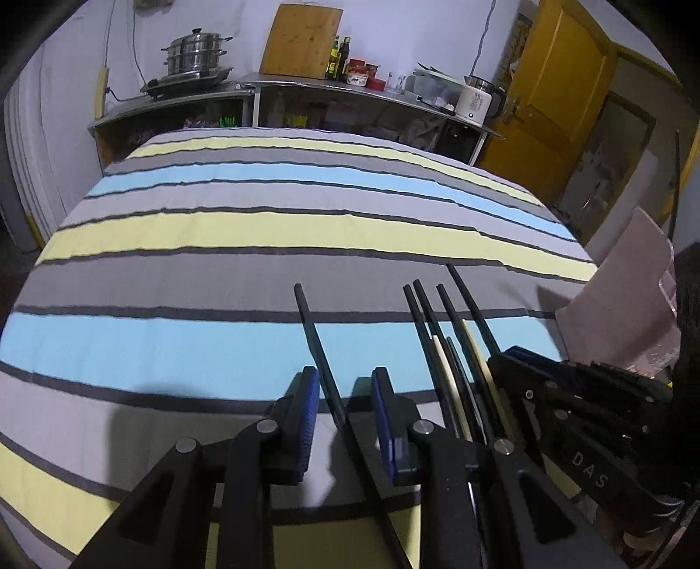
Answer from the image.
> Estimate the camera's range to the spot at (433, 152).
1299 mm
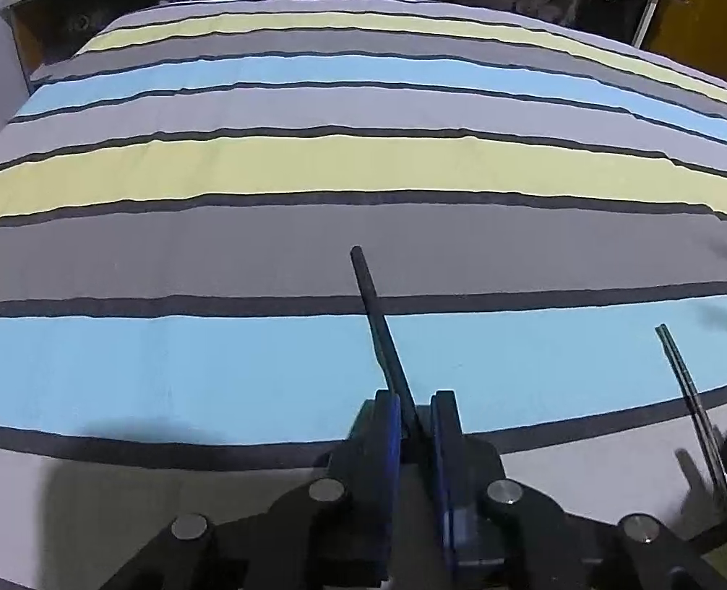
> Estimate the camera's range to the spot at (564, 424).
125 mm
